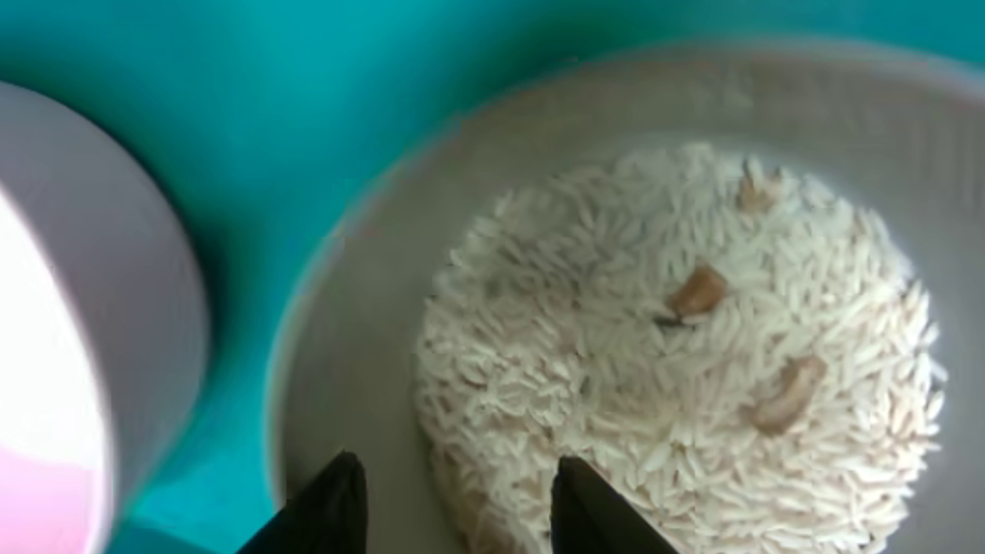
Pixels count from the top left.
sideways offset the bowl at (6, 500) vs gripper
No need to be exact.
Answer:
11 centimetres left.
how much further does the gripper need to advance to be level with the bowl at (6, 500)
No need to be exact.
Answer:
3 centimetres.
